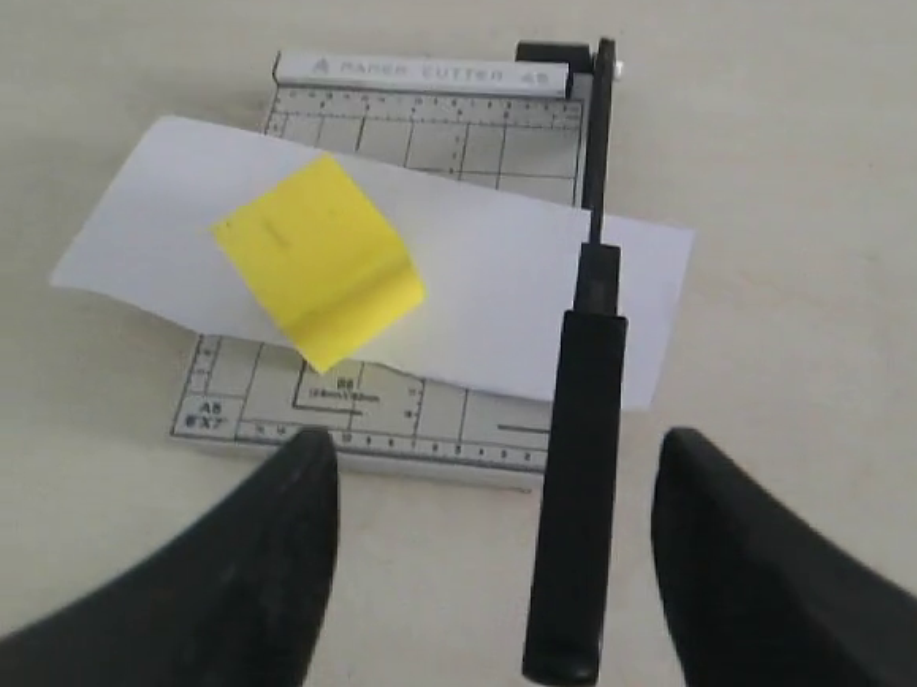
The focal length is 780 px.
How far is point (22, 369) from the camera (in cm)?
42.2
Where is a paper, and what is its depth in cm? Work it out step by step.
Position in the image: (320, 258)
Edges: (271, 190), (377, 334)
Size in the image = √((377 - 271)² + (334 - 190)²) = 179 px
Real size ≈ 8.2 cm
Depth = focal length · real size / size in the image = 780 · 8.2 / 179 = 35.7 cm
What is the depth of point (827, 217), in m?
0.425
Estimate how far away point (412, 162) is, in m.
0.419
